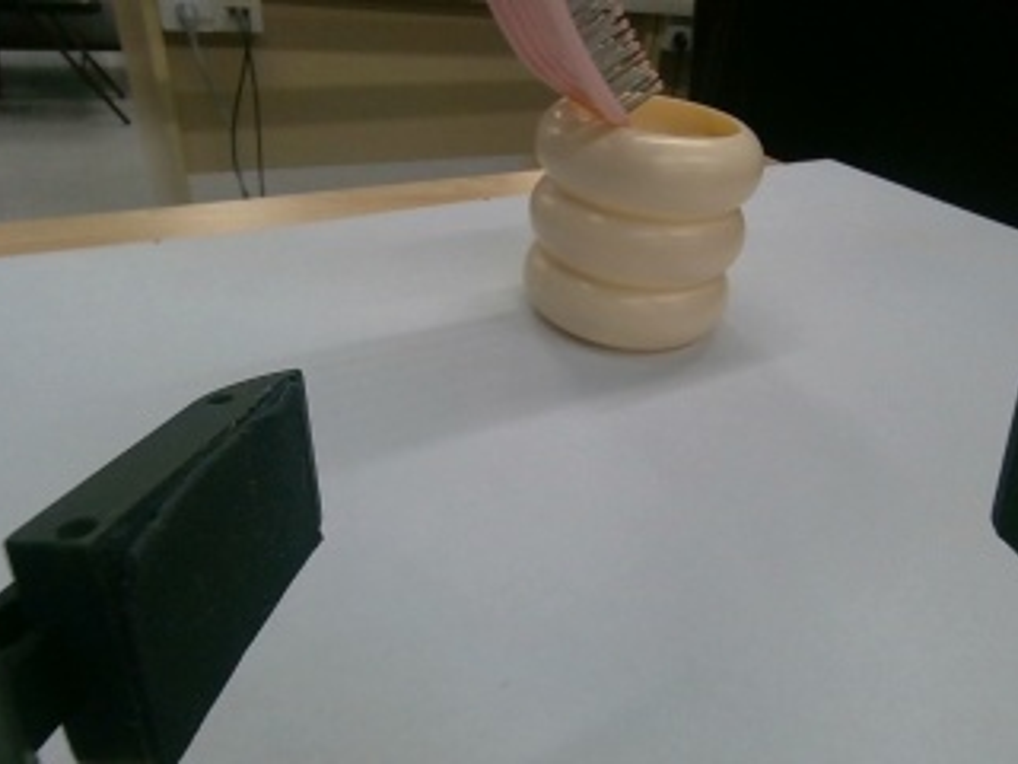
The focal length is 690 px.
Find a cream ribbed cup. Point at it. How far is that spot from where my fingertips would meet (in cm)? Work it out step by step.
Where the fingertips would meet: at (643, 394), depth ≈ 11.2 cm
Cream ribbed cup: at (644, 186), depth ≈ 27.8 cm
Ahead = object depth - fingertip depth = 27.8 - 11.2 = 16.6 cm
Right of the fingertips ≈ 1.5 cm
Down from the fingertips ≈ -8.1 cm
Straight-line distance = √(ahead² + right² + down²) = √(16.6² + 1.5² + (-8.1)²) = 18.5 cm
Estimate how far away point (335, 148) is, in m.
1.53
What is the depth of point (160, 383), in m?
0.27
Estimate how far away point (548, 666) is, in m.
0.18
